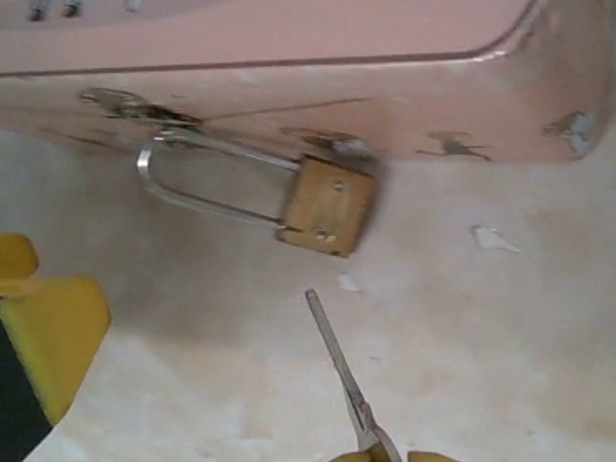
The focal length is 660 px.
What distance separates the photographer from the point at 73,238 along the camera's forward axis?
303mm

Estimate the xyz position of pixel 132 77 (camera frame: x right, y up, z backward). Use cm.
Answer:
(-4.5, 4.0, -17.5)

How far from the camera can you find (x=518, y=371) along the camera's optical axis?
0.629 ft

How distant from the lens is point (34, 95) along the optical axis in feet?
0.680

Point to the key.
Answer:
(342, 374)

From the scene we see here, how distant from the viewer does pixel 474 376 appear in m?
0.199

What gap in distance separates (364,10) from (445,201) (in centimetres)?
9.0

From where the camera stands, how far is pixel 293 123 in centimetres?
19.3

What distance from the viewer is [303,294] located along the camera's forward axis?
23.6cm

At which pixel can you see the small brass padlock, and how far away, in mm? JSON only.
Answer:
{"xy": [331, 206], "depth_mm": 215}

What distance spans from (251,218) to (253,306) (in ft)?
0.128

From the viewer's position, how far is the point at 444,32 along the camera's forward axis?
12.7 cm

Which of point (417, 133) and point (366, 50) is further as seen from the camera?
point (417, 133)

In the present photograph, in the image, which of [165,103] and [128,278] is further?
[128,278]

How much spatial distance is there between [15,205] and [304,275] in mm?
167

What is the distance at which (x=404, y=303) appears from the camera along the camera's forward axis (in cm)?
21.5

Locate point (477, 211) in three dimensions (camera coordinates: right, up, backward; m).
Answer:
(0.055, 0.006, -0.207)

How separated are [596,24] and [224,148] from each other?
0.124 m

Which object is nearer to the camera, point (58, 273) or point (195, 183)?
point (195, 183)
